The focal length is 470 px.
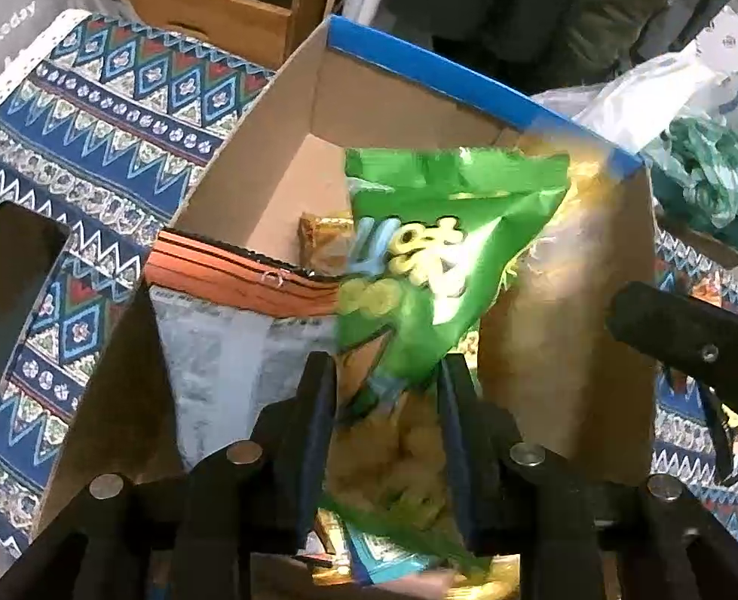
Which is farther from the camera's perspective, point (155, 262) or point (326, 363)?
point (155, 262)

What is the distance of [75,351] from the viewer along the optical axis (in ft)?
0.821

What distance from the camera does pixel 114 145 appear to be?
0.300 meters

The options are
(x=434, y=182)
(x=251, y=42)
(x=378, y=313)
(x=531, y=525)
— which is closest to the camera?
(x=531, y=525)

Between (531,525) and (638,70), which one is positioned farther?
(638,70)

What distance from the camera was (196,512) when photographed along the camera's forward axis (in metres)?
0.066

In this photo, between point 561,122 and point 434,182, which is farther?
point 561,122

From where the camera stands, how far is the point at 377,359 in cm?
11.0

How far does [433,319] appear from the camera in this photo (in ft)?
0.356

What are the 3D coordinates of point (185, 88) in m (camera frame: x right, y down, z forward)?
(-0.152, -0.167, 0.325)

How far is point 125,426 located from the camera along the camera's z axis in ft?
0.604

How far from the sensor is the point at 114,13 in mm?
581

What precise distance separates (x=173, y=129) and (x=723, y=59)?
817mm

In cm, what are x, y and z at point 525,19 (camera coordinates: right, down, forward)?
(18.3, -32.3, 44.3)

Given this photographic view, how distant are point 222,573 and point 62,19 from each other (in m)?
0.485

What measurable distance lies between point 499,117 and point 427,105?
0.047 meters

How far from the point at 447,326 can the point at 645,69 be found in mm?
487

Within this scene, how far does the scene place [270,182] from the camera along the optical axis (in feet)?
0.955

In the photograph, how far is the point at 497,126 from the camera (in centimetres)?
26.9

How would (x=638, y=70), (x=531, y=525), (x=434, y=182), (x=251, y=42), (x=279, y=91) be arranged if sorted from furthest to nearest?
(x=251, y=42) → (x=638, y=70) → (x=279, y=91) → (x=434, y=182) → (x=531, y=525)

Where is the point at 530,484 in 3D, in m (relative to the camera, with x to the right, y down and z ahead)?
(0.028, 0.033, 0.074)

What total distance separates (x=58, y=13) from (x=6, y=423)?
38.1 cm

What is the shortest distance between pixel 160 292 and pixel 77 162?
0.223 metres
